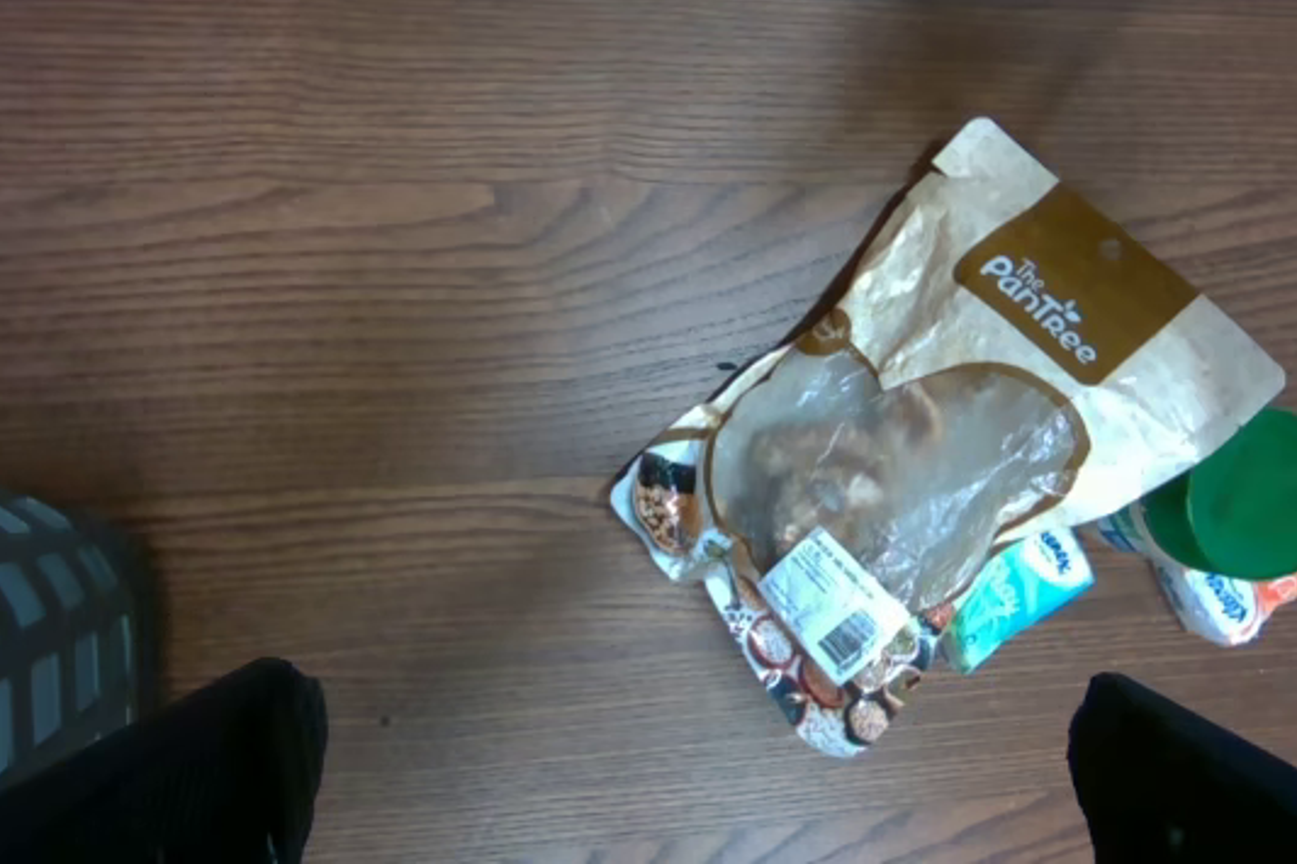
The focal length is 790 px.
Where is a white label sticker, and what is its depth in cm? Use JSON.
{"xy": [843, 616], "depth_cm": 29.1}
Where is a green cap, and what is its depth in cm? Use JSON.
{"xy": [1242, 514], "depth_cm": 28.7}
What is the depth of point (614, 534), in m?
0.336
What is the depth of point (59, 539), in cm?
24.9
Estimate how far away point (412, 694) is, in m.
0.325
